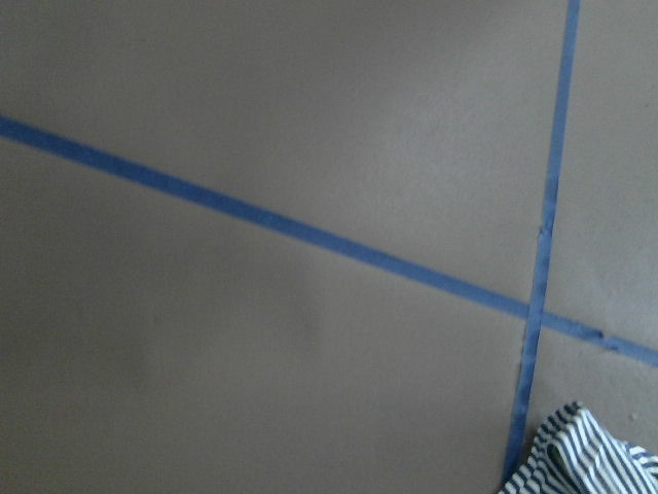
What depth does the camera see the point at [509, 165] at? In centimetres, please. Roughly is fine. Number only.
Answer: 29
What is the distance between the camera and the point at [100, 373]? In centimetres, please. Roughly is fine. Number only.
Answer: 21
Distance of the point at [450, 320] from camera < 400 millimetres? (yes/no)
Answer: Yes.
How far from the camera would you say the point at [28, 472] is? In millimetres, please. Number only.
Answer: 194
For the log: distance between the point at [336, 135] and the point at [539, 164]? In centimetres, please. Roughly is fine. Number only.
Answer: 13
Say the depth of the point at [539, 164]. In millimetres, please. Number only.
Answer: 302
